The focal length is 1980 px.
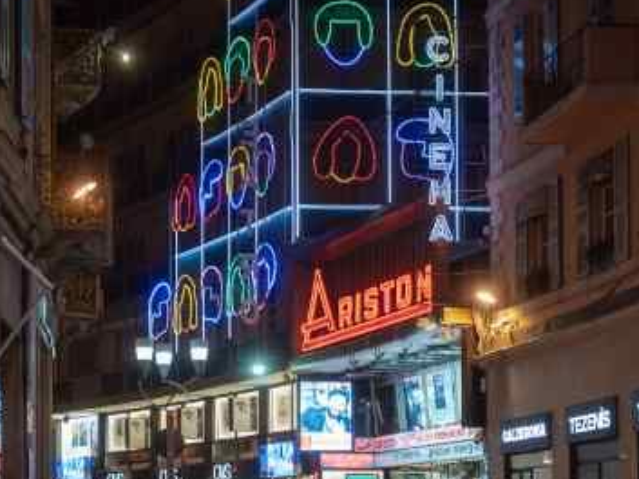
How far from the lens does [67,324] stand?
4873 centimetres

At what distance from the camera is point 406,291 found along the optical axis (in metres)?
48.7

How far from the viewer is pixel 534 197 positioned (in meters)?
40.5

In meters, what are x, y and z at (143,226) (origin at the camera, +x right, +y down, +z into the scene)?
(-6.70, -0.49, 75.33)

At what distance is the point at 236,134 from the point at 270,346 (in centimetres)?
759

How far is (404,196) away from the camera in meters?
57.1

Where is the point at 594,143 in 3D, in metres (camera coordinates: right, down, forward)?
(5.11, -1.78, 37.06)

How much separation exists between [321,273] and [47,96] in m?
23.2

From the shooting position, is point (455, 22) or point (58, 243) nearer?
point (58, 243)

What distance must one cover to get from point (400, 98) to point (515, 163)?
16.7 meters

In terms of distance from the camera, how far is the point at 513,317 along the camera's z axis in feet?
137

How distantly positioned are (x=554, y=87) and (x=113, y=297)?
43.1m

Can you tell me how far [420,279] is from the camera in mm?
47590

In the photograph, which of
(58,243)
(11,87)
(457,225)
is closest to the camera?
(11,87)

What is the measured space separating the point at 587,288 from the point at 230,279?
2845 centimetres

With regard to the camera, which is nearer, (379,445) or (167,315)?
(379,445)

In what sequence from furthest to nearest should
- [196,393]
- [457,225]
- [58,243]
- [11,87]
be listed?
[196,393] > [457,225] > [58,243] > [11,87]

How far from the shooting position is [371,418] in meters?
59.7

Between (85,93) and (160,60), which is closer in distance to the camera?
(85,93)

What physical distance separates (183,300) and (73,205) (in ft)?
122

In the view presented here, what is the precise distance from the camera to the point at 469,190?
55758mm

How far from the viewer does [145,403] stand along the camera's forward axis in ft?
241

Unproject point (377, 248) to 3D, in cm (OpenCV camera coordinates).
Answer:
(152, 24, 5198)
